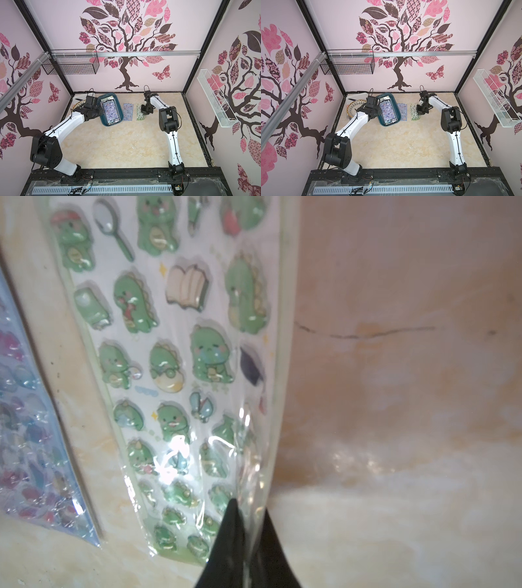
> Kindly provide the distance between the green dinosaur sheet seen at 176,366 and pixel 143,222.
4cm.
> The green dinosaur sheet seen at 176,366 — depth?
8cm.
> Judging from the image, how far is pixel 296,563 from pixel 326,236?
13cm.
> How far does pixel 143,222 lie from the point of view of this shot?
7cm.
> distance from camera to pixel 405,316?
6cm.
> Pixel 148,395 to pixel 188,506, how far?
6cm.
